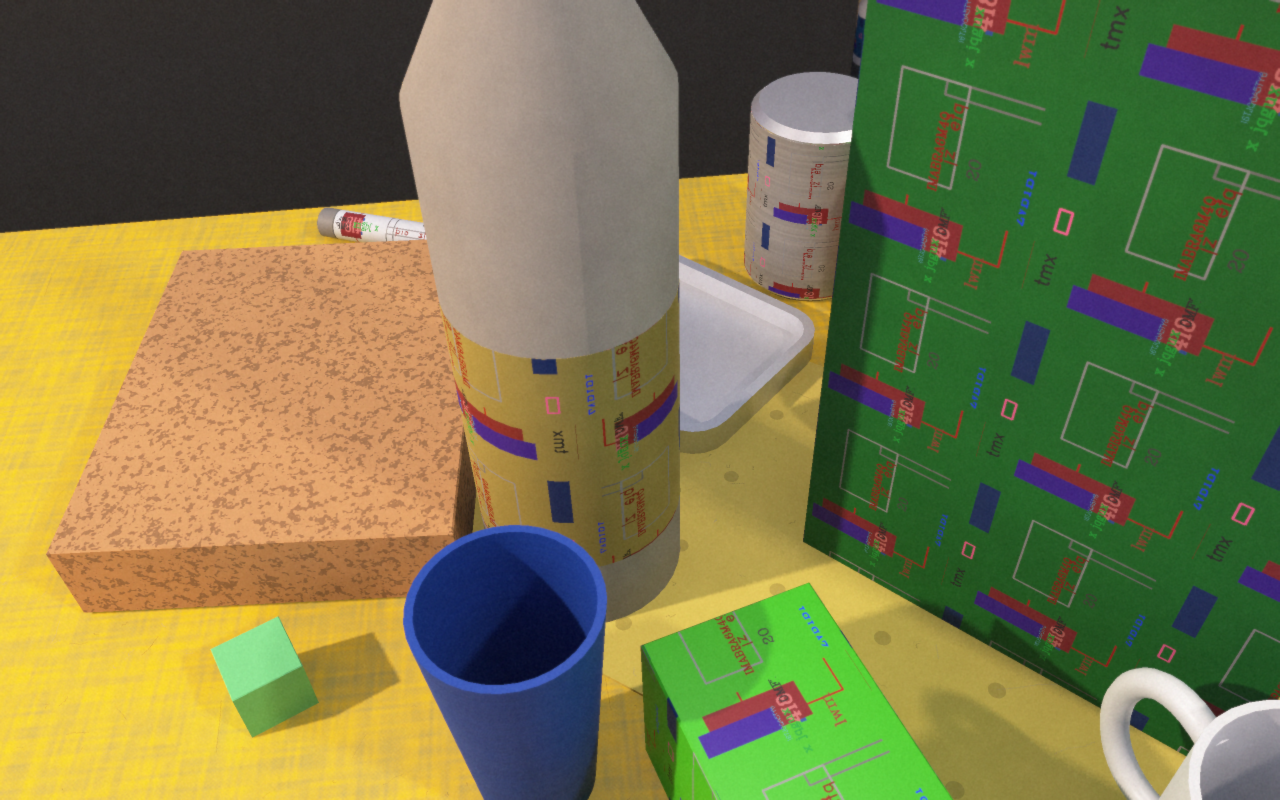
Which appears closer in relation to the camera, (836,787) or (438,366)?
(836,787)

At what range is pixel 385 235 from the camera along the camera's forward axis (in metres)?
0.667

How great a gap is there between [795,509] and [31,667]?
0.345m

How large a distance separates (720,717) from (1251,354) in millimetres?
195

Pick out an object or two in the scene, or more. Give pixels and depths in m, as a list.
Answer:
- cup (511, 635): 0.401 m
- block (264, 676): 0.427 m

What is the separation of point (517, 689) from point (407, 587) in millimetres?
169

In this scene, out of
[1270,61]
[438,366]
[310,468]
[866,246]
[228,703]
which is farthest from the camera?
[438,366]

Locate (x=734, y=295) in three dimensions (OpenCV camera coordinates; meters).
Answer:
(0.054, -0.060, 0.618)

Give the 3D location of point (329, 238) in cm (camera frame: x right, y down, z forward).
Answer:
(-19.8, -10.3, 69.1)

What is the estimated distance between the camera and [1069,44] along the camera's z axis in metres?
0.293

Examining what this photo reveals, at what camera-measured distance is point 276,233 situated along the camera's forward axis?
697 millimetres

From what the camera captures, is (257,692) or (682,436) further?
(682,436)

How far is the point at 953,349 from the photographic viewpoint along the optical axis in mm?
379

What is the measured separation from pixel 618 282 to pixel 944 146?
0.361 feet

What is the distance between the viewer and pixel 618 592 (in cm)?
46.1

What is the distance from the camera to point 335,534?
0.457 m

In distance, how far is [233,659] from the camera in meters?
0.433

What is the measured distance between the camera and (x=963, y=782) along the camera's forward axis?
1.362 ft
